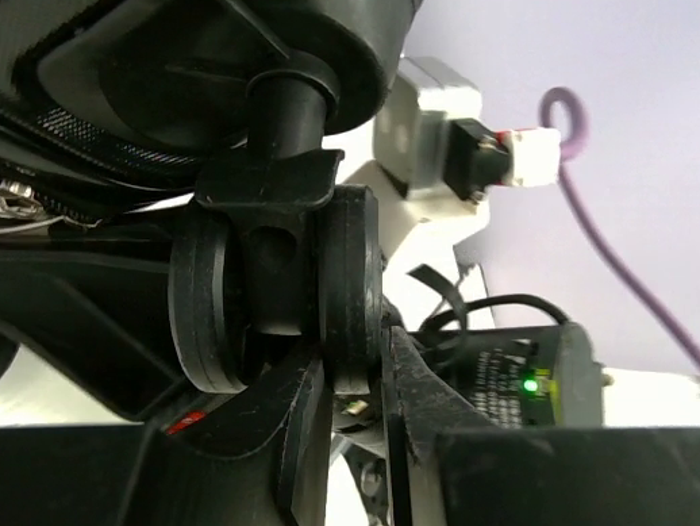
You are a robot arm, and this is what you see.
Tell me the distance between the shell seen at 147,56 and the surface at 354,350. 8.4 centimeters
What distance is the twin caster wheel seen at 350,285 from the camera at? 11.8 centimeters
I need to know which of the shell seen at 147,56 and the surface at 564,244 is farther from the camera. the surface at 564,244
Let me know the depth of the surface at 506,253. 72.7 centimeters
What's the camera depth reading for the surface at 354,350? 12.0 centimeters
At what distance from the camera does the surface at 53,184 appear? 15.7 centimeters
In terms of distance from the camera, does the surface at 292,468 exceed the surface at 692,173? no
